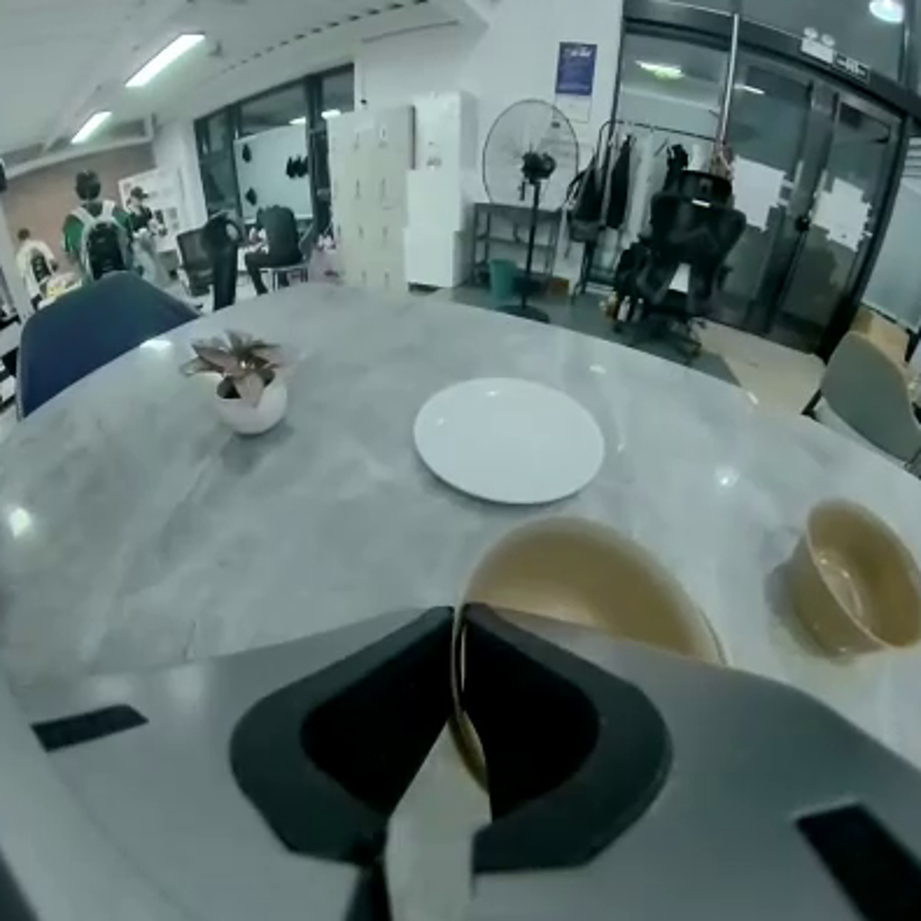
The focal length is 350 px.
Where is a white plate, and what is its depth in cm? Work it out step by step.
Pixel: (509, 439)
Edges: (413, 441), (605, 441)
Size in pixels = 605 − 413 = 192 px
Actual size ≈ 15.4 cm
Depth = focal length × actual size / size in pixels = 350 × 15.4 / 192 = 28.1 cm
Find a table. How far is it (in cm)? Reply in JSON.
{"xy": [176, 516], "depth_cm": 21.5}
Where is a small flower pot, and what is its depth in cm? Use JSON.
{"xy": [248, 395], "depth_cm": 23.4}
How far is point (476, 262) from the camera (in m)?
3.107
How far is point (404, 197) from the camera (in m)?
2.740
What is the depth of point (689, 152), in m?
1.906
